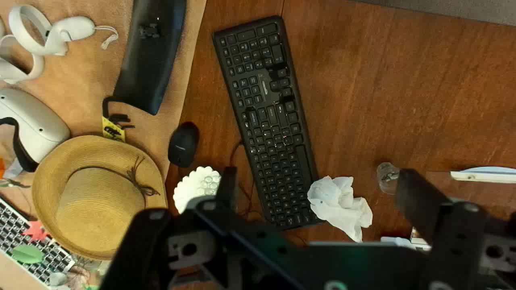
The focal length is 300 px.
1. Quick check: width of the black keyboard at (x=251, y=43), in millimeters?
134
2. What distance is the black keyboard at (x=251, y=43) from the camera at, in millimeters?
554
